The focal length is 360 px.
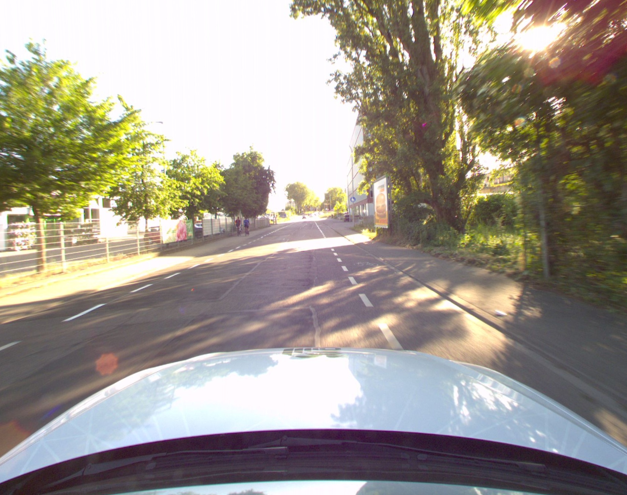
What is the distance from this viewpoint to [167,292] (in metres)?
7.86

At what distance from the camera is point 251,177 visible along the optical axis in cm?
5207

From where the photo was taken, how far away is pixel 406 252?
46.4 ft

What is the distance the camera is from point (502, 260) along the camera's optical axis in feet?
30.3

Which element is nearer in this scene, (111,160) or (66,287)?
(66,287)

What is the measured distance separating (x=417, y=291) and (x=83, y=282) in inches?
377

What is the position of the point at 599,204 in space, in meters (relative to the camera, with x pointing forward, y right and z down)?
(5.46, 4.31, -0.67)

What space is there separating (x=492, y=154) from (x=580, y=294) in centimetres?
313

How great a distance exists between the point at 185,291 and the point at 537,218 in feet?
23.9

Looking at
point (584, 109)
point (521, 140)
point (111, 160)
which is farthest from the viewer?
point (111, 160)

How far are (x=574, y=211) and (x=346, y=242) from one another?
16667 mm

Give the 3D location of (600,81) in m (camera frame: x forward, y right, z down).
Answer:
(3.79, 3.12, -1.78)

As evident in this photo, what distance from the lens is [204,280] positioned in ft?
30.4

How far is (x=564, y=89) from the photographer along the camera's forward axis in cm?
458

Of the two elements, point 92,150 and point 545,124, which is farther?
point 92,150

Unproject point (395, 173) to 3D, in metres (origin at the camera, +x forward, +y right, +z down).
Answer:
(20.75, 4.76, -4.31)

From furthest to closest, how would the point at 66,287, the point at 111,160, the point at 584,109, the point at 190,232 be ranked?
the point at 190,232
the point at 111,160
the point at 66,287
the point at 584,109

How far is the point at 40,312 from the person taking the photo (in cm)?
707

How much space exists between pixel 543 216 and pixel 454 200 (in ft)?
46.3

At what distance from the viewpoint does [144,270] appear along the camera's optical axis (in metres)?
12.9

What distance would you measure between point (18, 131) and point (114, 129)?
2478 mm

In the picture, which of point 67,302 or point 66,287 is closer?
point 67,302

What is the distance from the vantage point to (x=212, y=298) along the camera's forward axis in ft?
23.0
